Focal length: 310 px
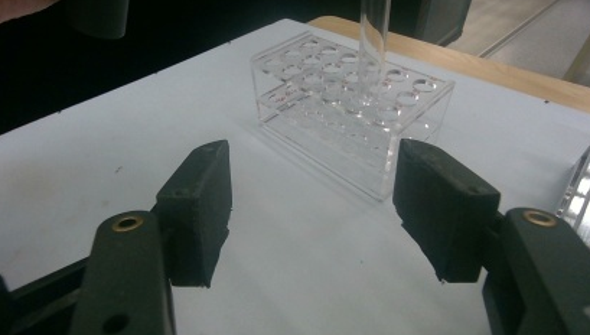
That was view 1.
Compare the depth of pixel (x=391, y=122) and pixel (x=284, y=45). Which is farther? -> Pixel (x=284, y=45).
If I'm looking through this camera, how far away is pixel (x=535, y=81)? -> 40.2 cm.
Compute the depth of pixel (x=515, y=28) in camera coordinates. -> 211.0 cm.
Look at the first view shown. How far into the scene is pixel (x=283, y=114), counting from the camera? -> 29.7 cm.
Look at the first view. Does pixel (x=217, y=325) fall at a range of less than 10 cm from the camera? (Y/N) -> N.
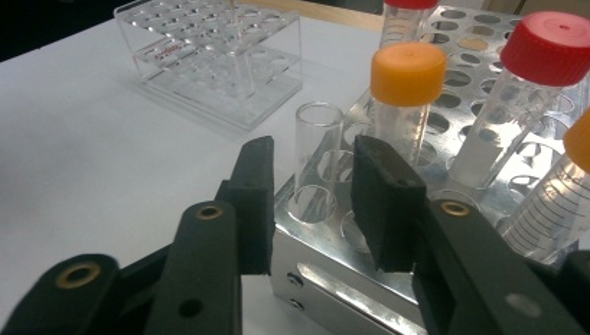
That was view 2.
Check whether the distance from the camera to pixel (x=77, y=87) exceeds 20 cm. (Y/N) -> Y.
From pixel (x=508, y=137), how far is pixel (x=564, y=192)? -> 2.8 cm.
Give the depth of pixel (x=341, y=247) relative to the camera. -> 11.0 cm.
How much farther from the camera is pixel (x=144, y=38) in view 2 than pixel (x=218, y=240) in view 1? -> 32.4 cm.
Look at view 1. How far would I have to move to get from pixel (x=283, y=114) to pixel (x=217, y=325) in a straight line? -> 18.4 cm.
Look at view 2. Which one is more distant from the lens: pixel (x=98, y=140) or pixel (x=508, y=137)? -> Pixel (x=98, y=140).
